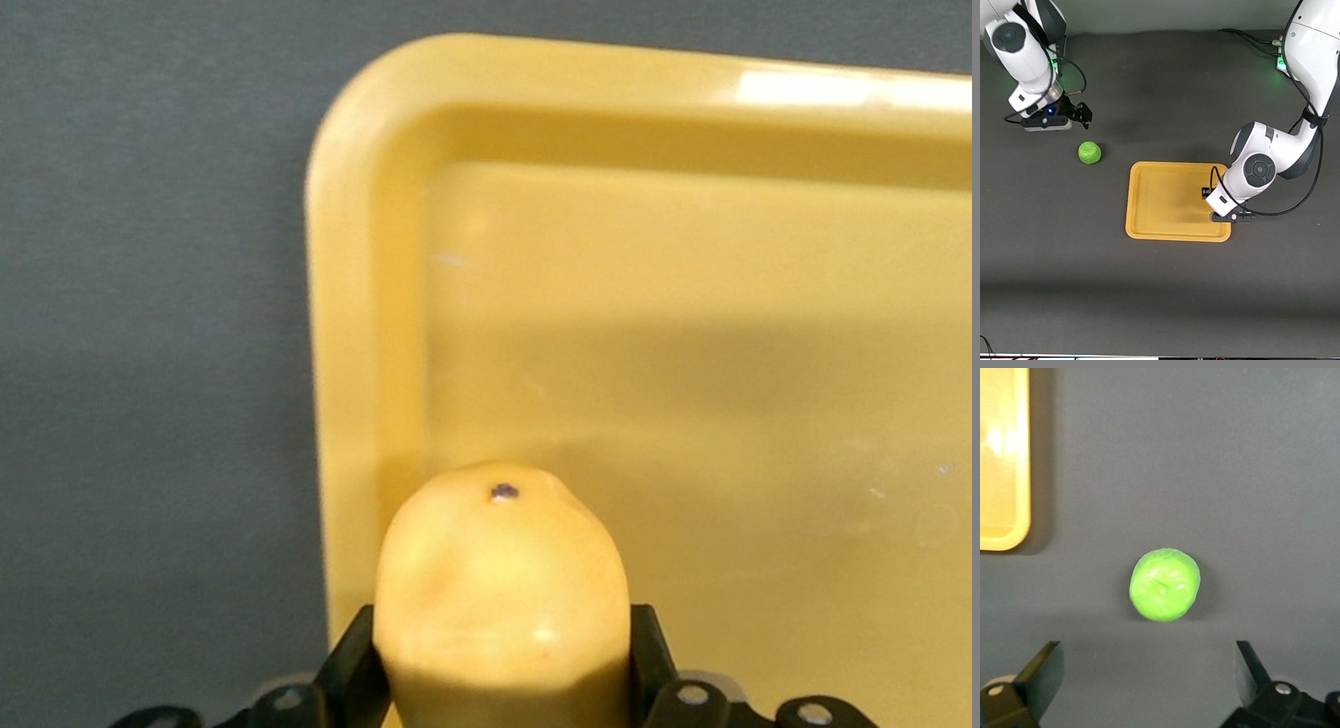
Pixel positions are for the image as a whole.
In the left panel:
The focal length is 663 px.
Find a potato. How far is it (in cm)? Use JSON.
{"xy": [500, 648], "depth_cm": 12.9}
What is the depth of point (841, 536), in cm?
22.2
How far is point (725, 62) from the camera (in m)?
0.151
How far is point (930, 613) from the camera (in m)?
0.236
